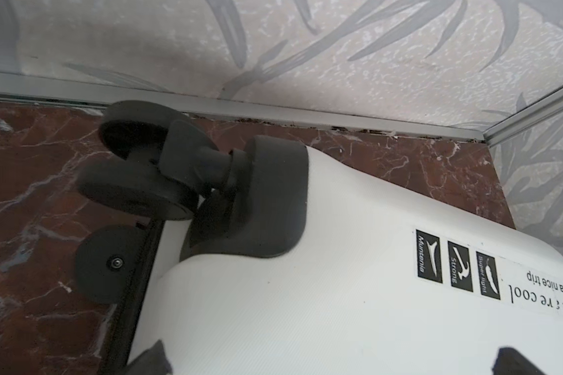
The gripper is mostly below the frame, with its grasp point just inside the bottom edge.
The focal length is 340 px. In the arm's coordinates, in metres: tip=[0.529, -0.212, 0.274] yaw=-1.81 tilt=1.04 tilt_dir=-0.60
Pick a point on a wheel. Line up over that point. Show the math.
Wheel: at (108, 251)
Where the gripper would land: (252, 368)
Gap right in the picture: about -0.068 m
Gap up in the picture: about 0.075 m
Picture right, in the arm's axes = (cos(yaw), sin(yaw)) = (cos(-1.81), sin(-1.81)) = (-0.237, -0.972)
Picture up, in the arm's axes = (-sin(yaw), cos(yaw)) = (0.972, -0.237)
Move = gap right * picture right + gap up * picture up = -0.068 * (-0.237, -0.972) + 0.075 * (0.972, -0.237) = (0.089, 0.048) m
New position = tip + move = (0.529, -0.212) + (0.089, 0.048) = (0.618, -0.164) m
Length of the move = sqrt(0.089^2 + 0.048^2) = 0.101 m
Lined up before the move (within 0.02 m)? 0.101 >= 0.02, so no
